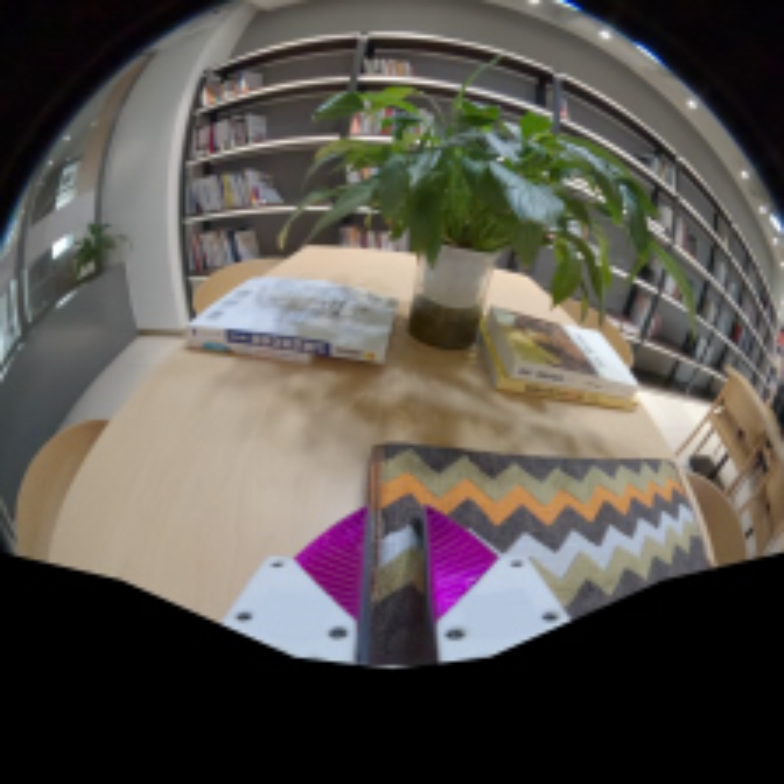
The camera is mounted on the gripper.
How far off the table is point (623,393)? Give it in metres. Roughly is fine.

0.02

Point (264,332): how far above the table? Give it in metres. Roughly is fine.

0.03

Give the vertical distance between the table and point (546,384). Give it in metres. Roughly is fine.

0.02

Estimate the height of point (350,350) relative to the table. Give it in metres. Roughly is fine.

0.03

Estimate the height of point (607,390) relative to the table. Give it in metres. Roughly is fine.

0.02

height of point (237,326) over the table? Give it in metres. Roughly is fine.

0.04

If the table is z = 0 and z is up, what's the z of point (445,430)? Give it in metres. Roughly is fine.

0.00

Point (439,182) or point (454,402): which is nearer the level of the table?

point (454,402)

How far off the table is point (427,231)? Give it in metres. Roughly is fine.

0.16

